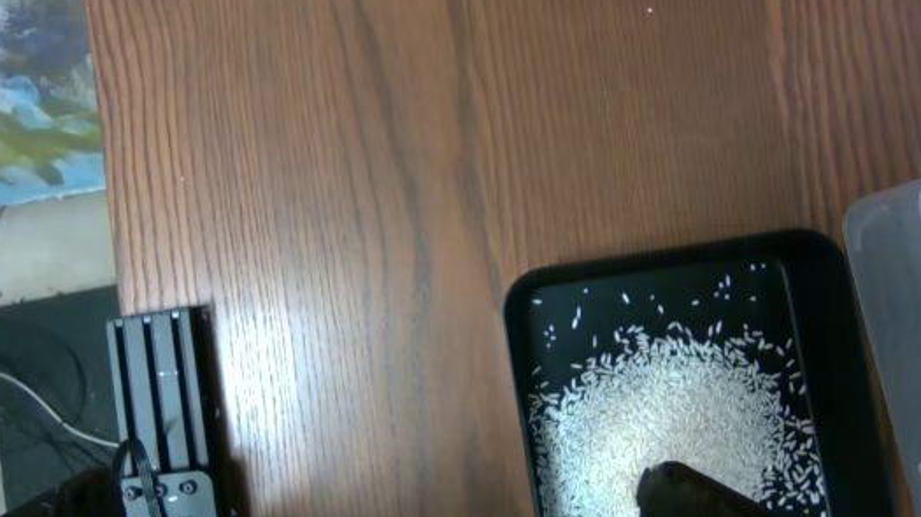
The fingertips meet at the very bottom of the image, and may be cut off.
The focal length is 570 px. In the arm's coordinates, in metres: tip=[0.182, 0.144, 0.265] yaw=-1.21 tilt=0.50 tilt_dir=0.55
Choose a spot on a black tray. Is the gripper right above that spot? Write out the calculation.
Black tray: at (785, 265)
Where the gripper would land: (418, 363)
Error right in the picture ≈ 0.218 m
Error up in the picture ≈ 0.064 m
Picture right, in the arm's axes = (cos(yaw), sin(yaw)) = (cos(-1.21), sin(-1.21)) = (0.353, -0.936)
Picture up, in the arm's axes = (-sin(yaw), cos(yaw)) = (0.936, 0.353)
Move = error right · picture right + error up · picture up = 0.218 · (0.353, -0.936) + 0.064 · (0.936, 0.353) = (0.137, -0.181) m
New position = tip + move = (0.182, 0.144) + (0.137, -0.181) = (0.319, -0.037) m
Distance to move = √(0.137² + (-0.181)²) = 0.227 m
Lined up (within 0.02 m)? 0.227 ≥ 0.02, so no
